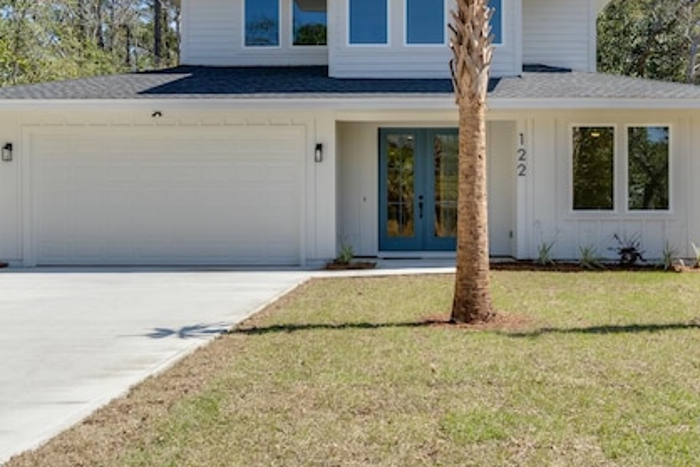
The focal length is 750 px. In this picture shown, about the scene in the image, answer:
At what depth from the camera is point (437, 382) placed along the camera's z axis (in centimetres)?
550

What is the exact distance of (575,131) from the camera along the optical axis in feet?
43.4

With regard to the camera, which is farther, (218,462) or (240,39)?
(240,39)

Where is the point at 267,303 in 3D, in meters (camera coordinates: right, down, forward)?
(-1.03, 0.88, 9.54)

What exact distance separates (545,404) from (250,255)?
9602mm

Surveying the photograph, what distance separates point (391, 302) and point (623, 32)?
18150 millimetres

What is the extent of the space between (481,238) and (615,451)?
4028 millimetres

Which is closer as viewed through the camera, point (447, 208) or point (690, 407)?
point (690, 407)

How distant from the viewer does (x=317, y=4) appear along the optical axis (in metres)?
16.3

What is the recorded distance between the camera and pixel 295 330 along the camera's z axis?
302 inches

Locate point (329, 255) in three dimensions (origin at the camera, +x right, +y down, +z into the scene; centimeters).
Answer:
(-36, 39, 1354)

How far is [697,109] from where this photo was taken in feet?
40.2

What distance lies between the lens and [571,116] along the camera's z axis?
1316 cm

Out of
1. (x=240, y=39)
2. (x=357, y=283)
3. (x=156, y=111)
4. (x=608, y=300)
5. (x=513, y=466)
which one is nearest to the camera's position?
(x=513, y=466)

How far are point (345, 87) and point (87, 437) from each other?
391 inches

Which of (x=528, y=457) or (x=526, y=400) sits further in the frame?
(x=526, y=400)

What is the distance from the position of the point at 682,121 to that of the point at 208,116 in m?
8.54

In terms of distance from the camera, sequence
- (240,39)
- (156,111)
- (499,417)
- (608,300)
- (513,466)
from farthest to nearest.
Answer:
(240,39), (156,111), (608,300), (499,417), (513,466)

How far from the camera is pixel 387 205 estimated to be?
14.8 meters

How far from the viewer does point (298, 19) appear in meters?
16.4

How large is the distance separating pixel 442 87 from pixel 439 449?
397 inches

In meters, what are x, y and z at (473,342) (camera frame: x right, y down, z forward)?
(1.14, 1.01, 6.87)

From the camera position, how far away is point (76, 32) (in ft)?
89.9
